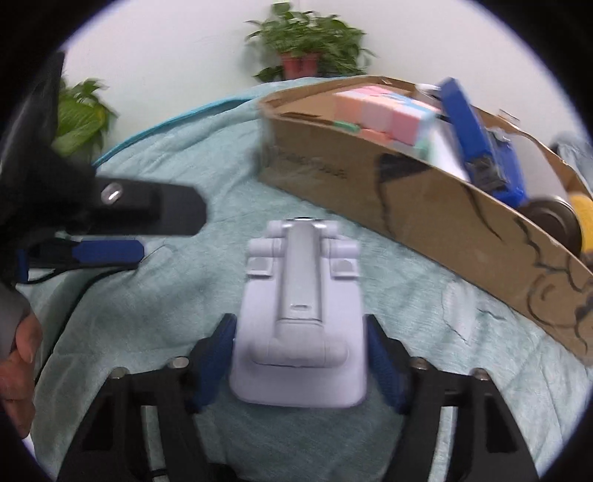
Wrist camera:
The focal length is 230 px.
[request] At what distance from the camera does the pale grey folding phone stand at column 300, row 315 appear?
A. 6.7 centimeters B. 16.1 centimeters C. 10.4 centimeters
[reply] C.
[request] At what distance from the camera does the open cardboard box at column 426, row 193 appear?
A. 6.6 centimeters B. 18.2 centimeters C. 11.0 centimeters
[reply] C.
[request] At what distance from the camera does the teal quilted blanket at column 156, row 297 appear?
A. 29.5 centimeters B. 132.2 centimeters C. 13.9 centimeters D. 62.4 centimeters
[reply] C.
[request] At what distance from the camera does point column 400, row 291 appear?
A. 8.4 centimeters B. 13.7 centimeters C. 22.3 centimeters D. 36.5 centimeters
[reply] B.
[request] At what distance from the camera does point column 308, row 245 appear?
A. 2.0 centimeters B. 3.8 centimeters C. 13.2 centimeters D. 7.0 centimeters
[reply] C.
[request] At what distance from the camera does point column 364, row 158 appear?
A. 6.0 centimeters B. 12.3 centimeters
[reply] B.
